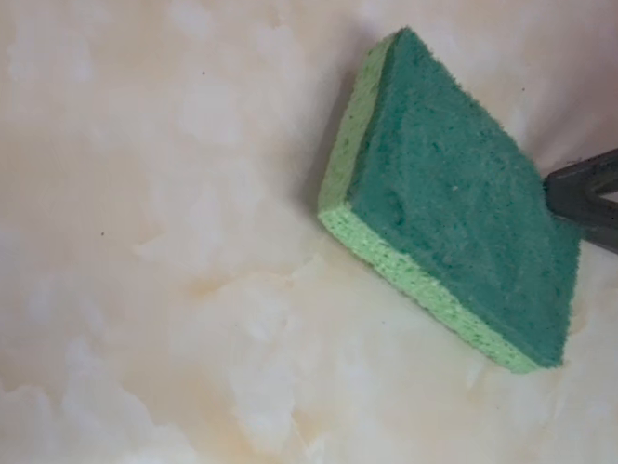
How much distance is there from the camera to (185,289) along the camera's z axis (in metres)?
0.20

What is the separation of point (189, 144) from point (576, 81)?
206 millimetres

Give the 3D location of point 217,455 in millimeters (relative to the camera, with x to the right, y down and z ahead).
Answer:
(-30, 67, 196)

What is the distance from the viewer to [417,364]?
25.2cm

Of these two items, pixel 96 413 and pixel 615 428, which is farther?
pixel 615 428

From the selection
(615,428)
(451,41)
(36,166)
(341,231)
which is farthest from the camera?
(615,428)

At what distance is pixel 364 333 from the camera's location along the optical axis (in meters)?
0.24

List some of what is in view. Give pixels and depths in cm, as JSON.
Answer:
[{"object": "sponge", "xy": [465, 209], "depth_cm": 24.7}]

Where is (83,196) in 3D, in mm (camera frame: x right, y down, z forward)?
(-69, -10, 180)

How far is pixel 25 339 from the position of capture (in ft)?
0.54

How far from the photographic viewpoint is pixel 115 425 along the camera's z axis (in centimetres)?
17.7

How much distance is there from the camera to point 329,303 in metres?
0.23

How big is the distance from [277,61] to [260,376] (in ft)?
0.34

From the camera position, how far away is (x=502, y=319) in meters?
0.25

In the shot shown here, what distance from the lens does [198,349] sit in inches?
7.75

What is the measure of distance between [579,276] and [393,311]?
0.357 ft

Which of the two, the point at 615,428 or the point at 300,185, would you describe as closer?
the point at 300,185

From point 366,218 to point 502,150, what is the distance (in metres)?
0.08
